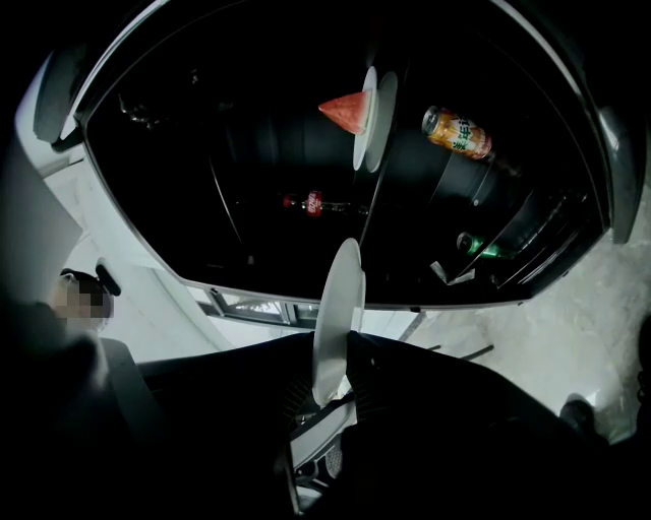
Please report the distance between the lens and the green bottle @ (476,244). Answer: 0.276 m
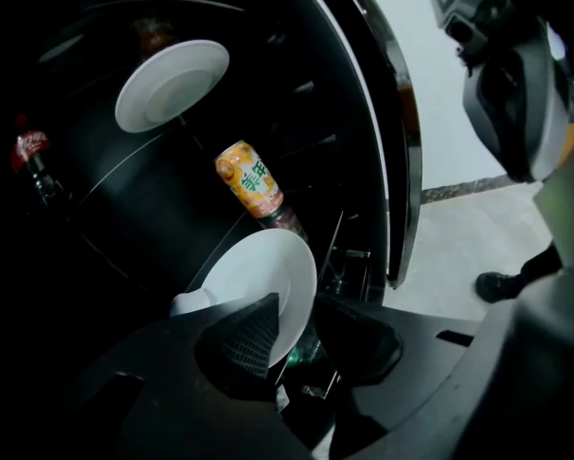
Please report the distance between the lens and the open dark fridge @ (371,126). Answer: 0.131 m
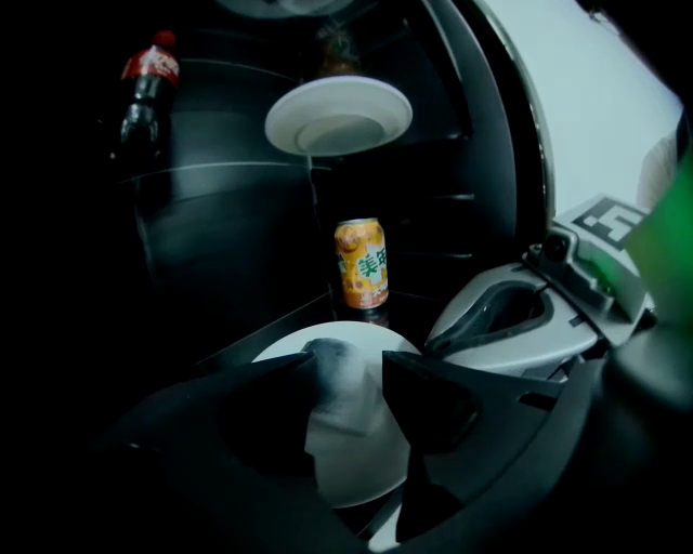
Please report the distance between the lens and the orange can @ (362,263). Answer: 0.191 m
